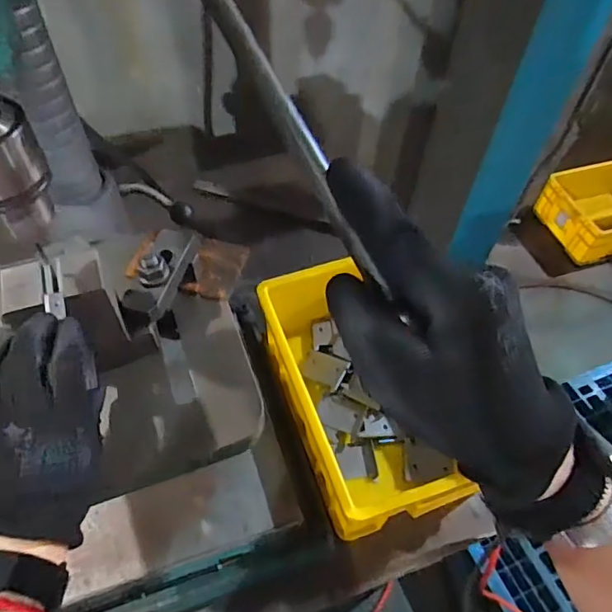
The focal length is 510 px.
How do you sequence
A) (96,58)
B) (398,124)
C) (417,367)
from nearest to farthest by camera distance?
1. (417,367)
2. (96,58)
3. (398,124)

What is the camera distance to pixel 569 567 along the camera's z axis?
10.66 inches

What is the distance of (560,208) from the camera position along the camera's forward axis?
1895 millimetres

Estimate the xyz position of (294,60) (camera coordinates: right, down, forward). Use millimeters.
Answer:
(-29, -594, 1245)

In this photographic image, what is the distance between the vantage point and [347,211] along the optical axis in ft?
0.719

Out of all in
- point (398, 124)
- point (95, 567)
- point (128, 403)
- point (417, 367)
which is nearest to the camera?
point (417, 367)

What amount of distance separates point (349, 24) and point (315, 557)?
119.1 cm

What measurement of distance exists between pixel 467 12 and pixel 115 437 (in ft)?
3.528

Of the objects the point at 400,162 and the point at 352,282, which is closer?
the point at 352,282

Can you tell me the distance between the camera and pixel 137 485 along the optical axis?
38.4 centimetres

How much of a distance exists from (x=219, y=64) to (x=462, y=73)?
558mm

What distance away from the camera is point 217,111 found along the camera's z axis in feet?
4.230

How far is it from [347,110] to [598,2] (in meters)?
0.728

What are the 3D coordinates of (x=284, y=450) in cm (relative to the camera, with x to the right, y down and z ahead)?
(-2.7, 18.3, 64.9)

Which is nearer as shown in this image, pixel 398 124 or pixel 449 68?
pixel 449 68

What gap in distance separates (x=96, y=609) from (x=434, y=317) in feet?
1.755

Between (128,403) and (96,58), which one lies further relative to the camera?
(96,58)

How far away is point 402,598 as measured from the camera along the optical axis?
120.9cm

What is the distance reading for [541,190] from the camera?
1.922 m

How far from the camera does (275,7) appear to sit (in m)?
1.166

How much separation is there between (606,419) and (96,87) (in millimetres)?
1529

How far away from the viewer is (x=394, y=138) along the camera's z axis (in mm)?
1416

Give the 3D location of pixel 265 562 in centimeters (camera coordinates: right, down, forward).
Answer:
(-4.8, 30.0, 60.2)
